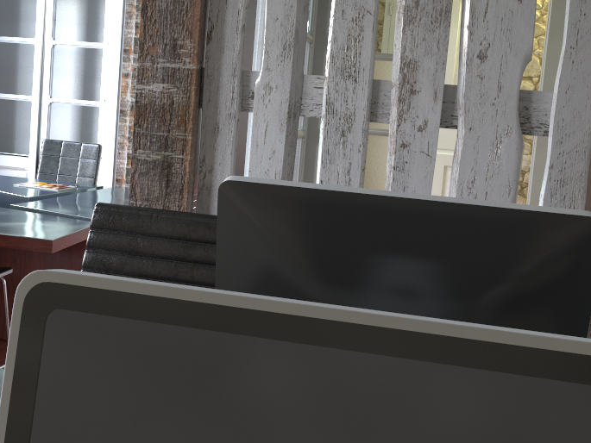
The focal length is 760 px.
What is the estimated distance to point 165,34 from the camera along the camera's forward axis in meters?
2.11

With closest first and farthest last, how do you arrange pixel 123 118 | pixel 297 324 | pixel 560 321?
pixel 297 324
pixel 560 321
pixel 123 118

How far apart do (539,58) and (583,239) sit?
4735 millimetres

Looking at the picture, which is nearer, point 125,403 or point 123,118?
point 125,403

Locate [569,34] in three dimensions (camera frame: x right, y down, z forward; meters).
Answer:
(0.71, -0.49, 2.00)

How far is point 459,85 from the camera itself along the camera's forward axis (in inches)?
81.5

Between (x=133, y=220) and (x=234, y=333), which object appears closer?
(x=234, y=333)

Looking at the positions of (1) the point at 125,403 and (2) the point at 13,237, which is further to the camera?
(2) the point at 13,237

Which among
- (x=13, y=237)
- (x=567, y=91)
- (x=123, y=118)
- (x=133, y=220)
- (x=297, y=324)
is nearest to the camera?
(x=297, y=324)

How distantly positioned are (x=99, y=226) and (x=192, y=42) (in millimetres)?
589

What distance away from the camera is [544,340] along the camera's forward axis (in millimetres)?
405

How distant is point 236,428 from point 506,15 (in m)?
1.82

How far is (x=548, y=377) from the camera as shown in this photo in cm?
41

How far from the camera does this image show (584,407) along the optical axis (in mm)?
402

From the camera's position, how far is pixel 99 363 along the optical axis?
0.44m

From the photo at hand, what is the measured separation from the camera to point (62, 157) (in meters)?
5.03

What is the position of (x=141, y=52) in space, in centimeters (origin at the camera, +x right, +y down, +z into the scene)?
(-44, -48, 213)

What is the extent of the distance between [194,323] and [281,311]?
5 centimetres

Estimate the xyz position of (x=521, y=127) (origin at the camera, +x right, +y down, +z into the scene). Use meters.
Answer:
(0.60, -0.25, 2.07)

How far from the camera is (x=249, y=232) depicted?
3.34 ft

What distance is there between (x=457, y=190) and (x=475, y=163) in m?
0.09

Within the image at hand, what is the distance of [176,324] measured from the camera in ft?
1.42

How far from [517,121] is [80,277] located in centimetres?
179
